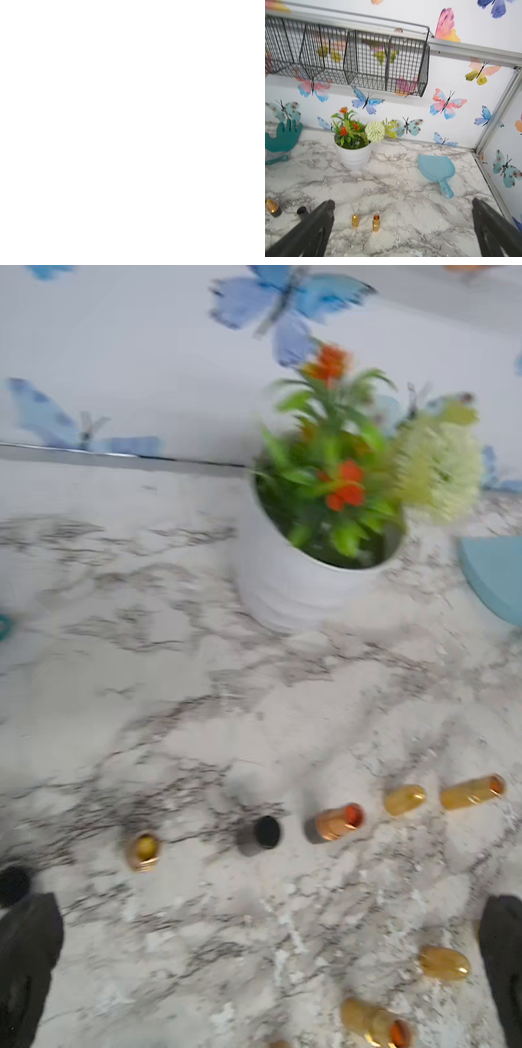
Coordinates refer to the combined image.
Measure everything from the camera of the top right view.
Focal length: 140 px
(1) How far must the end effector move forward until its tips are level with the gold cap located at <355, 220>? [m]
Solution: ~0.167 m
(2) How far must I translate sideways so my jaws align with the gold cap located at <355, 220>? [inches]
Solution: left 4.4 in
